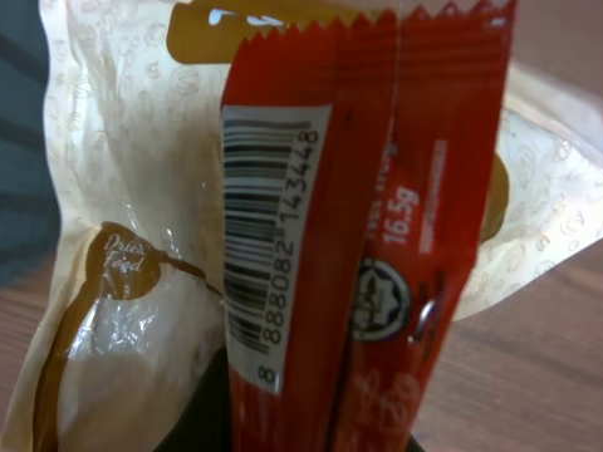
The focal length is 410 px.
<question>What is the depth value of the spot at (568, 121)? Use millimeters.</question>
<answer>Looks like 332 millimeters.</answer>
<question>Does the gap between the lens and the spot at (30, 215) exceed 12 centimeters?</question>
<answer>Yes</answer>
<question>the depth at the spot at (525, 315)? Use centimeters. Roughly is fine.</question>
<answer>The spot at (525, 315) sits about 33 centimeters away.</answer>
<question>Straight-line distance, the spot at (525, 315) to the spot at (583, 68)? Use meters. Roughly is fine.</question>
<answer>approx 0.20 meters</answer>
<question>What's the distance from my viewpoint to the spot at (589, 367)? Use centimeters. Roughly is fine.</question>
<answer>33 centimeters.</answer>
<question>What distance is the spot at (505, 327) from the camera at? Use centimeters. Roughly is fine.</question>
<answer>Roughly 33 centimeters from the viewpoint.</answer>
